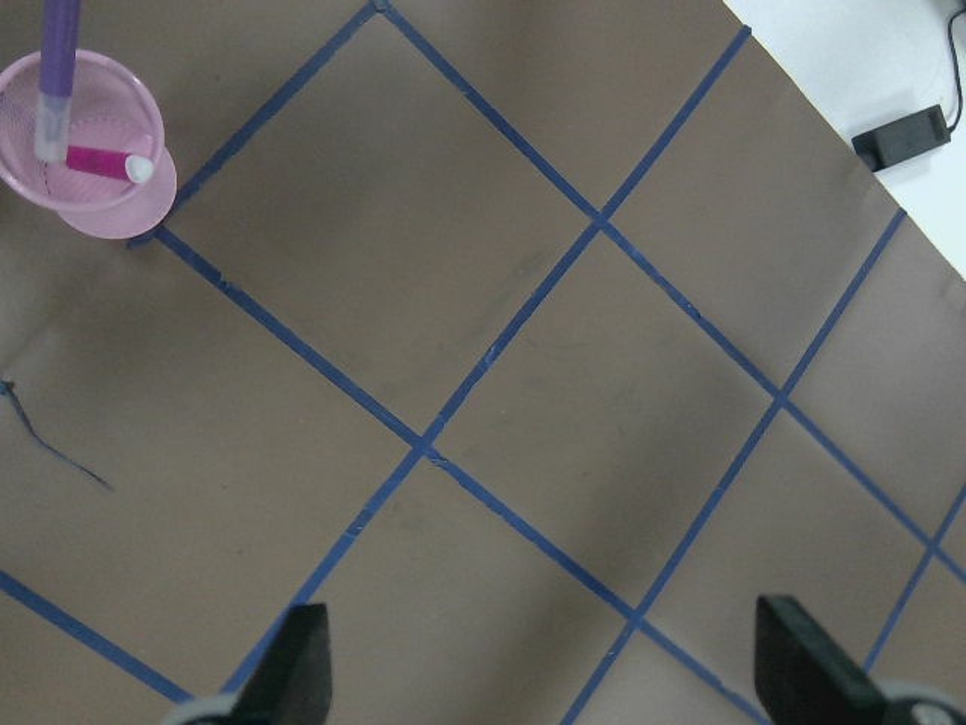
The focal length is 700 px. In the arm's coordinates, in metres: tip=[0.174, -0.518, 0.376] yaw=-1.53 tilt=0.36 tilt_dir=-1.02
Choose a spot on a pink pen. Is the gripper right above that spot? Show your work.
Pink pen: pixel (115, 165)
Where the gripper would land: (344, 474)
Gap right in the image: about -0.137 m
Gap up in the image: about 0.188 m
Image right, in the arm's axes = (cos(yaw), sin(yaw)) = (cos(-1.53), sin(-1.53)) = (0.041, -0.999)
Image up, in the arm's axes = (-sin(yaw), cos(yaw)) = (0.999, 0.041)
Move = gap right * image right + gap up * image up = -0.137 * (0.041, -0.999) + 0.188 * (0.999, 0.041) = (0.182, 0.145) m
Goal = tip + move = (0.174, -0.518) + (0.182, 0.145) = (0.356, -0.373) m
Distance to move = sqrt(0.182^2 + 0.145^2) = 0.233 m
Lined up (within 0.02 m)? 0.233 >= 0.02, so no
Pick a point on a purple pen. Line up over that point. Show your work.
Purple pen: pixel (49, 132)
Where the gripper would land: (344, 474)
Gap right in the image: about -0.166 m
Gap up in the image: about 0.198 m
Image right, in the arm's axes = (cos(yaw), sin(yaw)) = (cos(-1.53), sin(-1.53)) = (0.041, -0.999)
Image up, in the arm's axes = (-sin(yaw), cos(yaw)) = (0.999, 0.041)
Move = gap right * image right + gap up * image up = -0.166 * (0.041, -0.999) + 0.198 * (0.999, 0.041) = (0.191, 0.174) m
Goal = tip + move = (0.174, -0.518) + (0.191, 0.174) = (0.365, -0.344) m
Distance to move = sqrt(0.191^2 + 0.174^2) = 0.258 m
Lined up already (within 0.02 m)? 0.258 >= 0.02, so no
